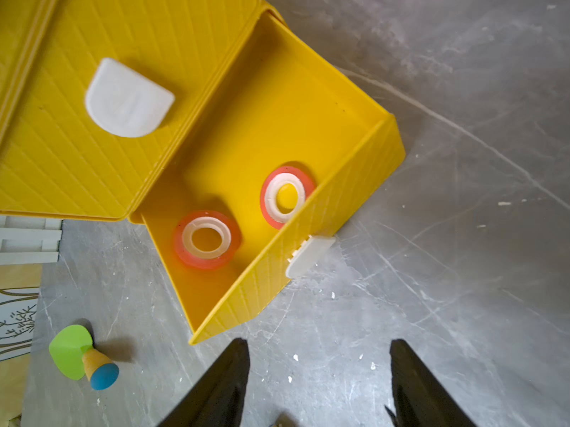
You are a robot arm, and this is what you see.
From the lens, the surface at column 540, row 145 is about 122 millimeters away.
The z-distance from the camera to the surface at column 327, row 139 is 200 millimeters.
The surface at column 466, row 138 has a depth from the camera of 144 millimeters.
